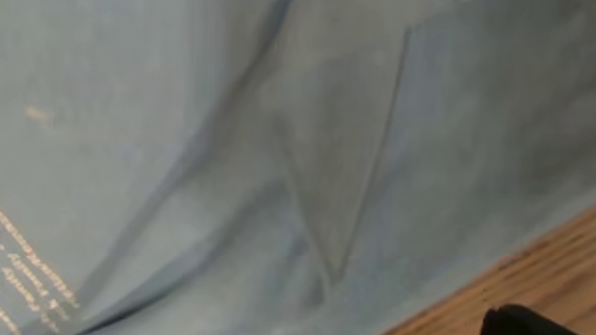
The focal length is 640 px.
Distance of the spot at (46, 42) from the lens (cm)? No need to be exact.
Answer: 20 cm
Camera distance of the spot at (369, 102) (cm)? No need to be exact.
Answer: 19 cm
Camera-to-spot at (36, 304) range (cm)? No need to be exact.
Answer: 24 cm
which one is more distant the spot at (567, 34) or the spot at (371, 242)
Answer: the spot at (371, 242)
Can you see whether the spot at (26, 304) or the spot at (363, 80) is farther from the camera?
Answer: the spot at (26, 304)
How far is the spot at (363, 80) from the spot at (371, 242) (cm)? No need to be exact.
Answer: 5 cm
how far the spot at (26, 304) from the spot at (46, 42)
Use cm. No need to be exact.
Answer: 11 cm
